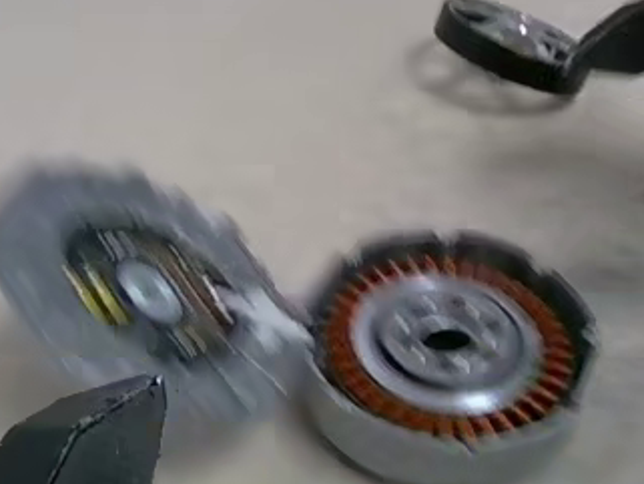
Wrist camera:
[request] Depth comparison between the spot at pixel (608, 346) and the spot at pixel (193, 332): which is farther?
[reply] The spot at pixel (608, 346).
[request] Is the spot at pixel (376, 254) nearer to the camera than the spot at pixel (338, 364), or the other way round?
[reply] The spot at pixel (338, 364).
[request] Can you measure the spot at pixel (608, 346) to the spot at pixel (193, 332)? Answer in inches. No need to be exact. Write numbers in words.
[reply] Five inches.
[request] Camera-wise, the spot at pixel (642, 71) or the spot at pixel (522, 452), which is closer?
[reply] The spot at pixel (522, 452).
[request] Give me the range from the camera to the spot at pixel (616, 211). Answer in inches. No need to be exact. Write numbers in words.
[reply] Twelve inches.
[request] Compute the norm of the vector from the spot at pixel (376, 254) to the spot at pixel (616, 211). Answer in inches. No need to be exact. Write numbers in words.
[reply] Four inches.
